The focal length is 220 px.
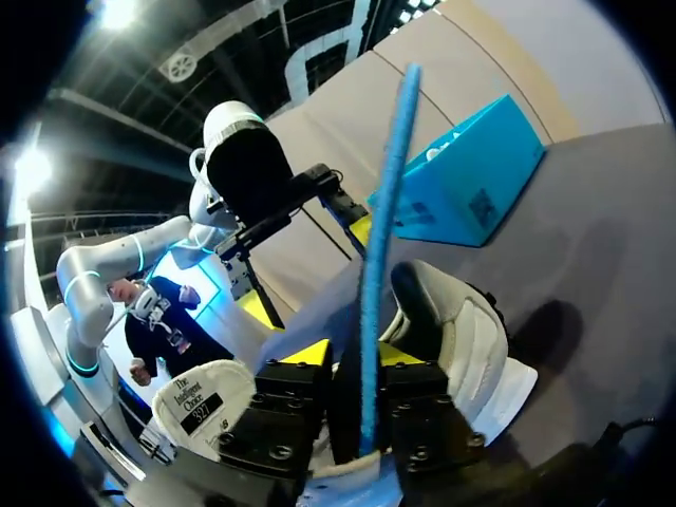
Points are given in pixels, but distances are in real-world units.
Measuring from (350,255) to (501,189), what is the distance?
139.7 centimetres

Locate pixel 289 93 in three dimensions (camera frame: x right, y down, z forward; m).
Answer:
(-1.492, -3.935, 4.033)

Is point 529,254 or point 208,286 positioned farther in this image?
point 208,286

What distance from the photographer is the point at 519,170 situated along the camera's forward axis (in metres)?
0.277

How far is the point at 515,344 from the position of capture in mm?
137

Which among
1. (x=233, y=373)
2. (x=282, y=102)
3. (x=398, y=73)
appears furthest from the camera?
(x=282, y=102)

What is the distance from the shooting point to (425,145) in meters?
1.598

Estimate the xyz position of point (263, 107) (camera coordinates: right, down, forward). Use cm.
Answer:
(-210.7, -359.3, 402.9)

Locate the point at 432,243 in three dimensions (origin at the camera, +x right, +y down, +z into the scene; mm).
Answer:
(157, -32, 421)

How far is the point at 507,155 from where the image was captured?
27.0 cm

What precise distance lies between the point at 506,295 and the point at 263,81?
546.3 centimetres

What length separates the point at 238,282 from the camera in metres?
0.162

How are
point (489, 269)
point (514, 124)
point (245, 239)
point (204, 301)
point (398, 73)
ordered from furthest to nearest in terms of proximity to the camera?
point (204, 301) > point (398, 73) > point (514, 124) > point (489, 269) > point (245, 239)

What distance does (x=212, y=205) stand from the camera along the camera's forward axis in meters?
0.207

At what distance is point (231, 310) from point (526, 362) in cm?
216.1

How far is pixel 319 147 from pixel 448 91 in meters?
1.219

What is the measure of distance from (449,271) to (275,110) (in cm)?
572.6

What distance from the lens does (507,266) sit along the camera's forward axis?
0.695ft

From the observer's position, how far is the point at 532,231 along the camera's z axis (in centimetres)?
20.9

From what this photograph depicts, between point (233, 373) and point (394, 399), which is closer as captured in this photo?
point (394, 399)

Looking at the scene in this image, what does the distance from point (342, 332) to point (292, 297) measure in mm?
1597

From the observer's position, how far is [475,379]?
8.5cm

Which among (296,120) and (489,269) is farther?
(296,120)
